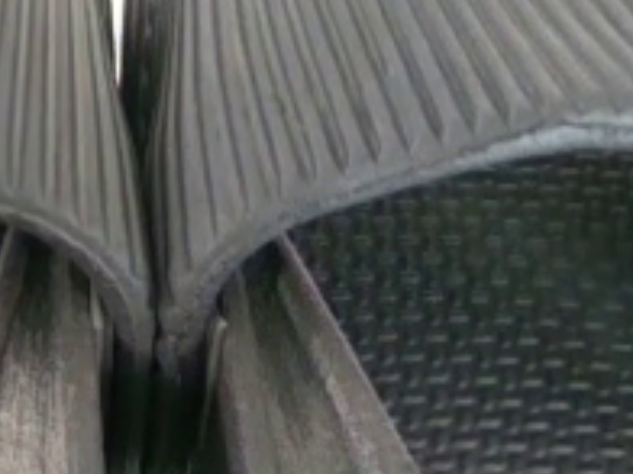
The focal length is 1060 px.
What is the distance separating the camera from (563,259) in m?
0.12

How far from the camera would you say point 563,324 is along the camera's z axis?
0.12 metres

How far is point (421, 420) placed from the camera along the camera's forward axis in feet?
0.37

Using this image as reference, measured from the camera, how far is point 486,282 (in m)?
0.12

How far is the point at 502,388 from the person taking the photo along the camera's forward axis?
0.12 m
